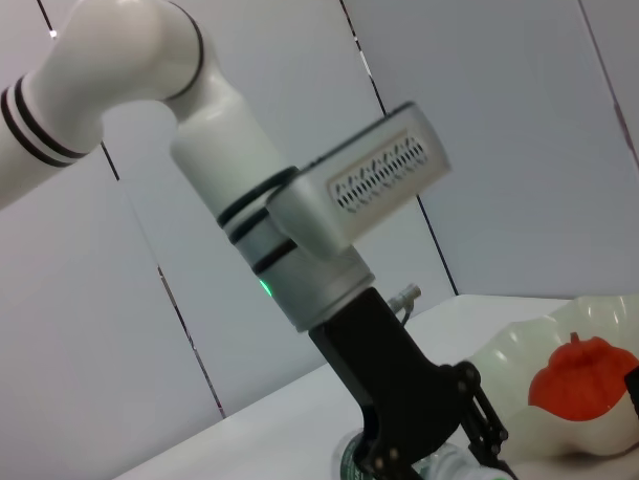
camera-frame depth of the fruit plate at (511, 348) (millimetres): 578
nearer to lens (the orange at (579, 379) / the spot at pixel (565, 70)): orange at (579, 379)
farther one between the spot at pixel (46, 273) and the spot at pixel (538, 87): spot at pixel (46, 273)
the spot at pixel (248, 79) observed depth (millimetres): 945
